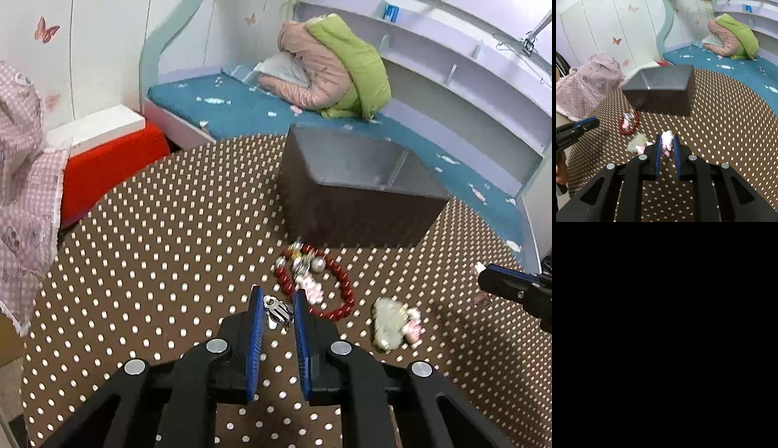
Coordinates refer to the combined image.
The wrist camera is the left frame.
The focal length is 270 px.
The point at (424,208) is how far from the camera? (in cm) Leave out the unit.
20.9
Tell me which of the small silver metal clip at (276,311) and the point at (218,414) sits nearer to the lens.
point at (218,414)
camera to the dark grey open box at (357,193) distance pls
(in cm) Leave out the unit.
18.8
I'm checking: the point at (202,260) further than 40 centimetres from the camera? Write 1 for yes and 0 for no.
0
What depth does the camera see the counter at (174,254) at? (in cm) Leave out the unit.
19.3
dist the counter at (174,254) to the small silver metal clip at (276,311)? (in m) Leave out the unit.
0.088
